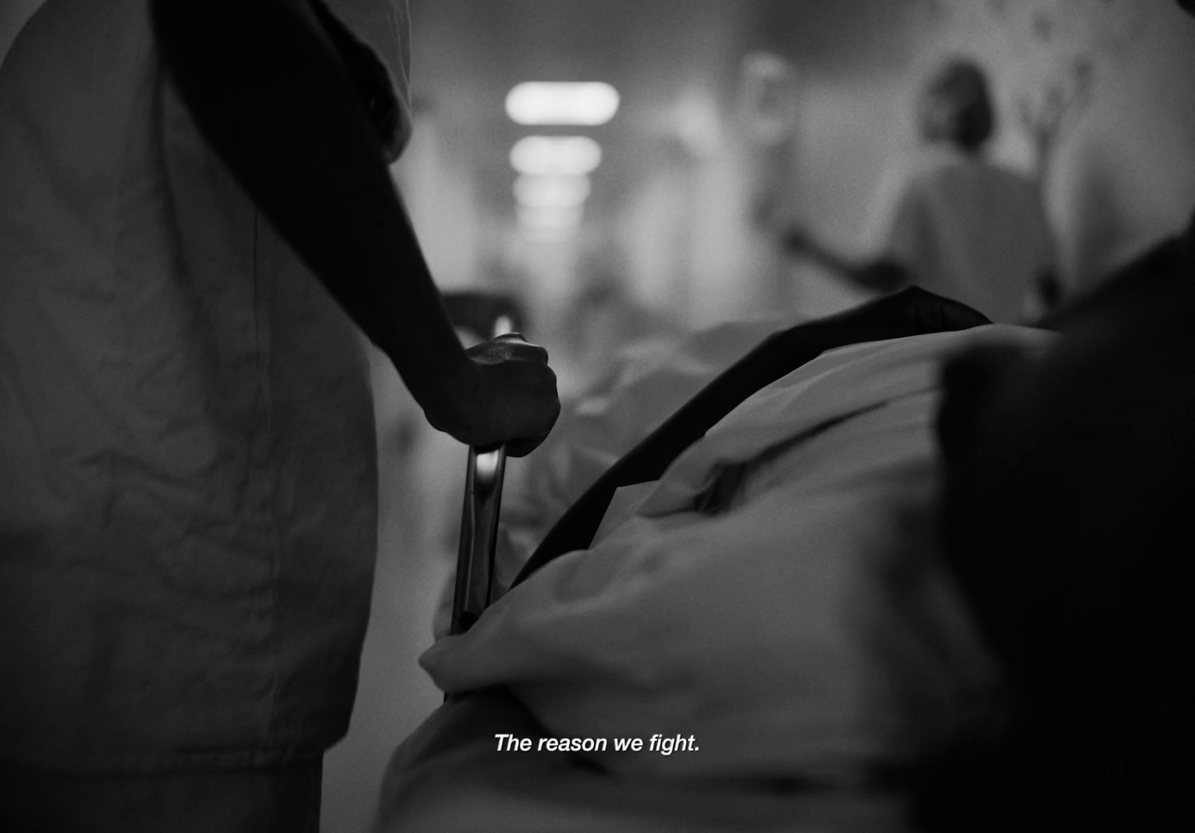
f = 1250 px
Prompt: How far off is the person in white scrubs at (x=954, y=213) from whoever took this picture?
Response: Somewhere near 357.7 cm.

